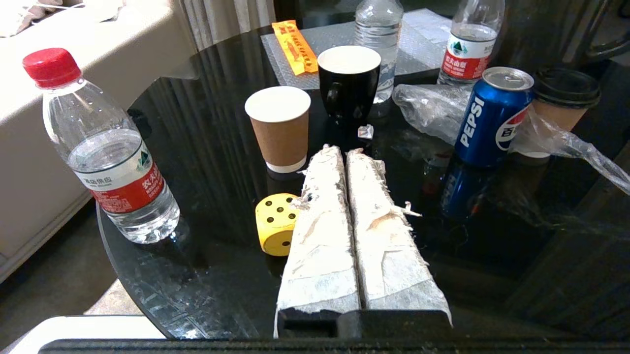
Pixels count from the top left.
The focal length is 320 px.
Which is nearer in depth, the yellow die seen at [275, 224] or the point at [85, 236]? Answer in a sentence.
Pretty sure it's the yellow die seen at [275, 224].

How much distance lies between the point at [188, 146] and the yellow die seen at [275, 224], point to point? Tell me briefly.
Just about 25.2 centimetres.

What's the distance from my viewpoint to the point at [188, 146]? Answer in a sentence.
That's 48.5 centimetres.

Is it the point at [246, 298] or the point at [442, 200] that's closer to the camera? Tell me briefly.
Should be the point at [246, 298].

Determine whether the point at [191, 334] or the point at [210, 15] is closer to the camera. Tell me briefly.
Looks like the point at [191, 334].

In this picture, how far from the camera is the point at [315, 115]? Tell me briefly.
52.3 centimetres.

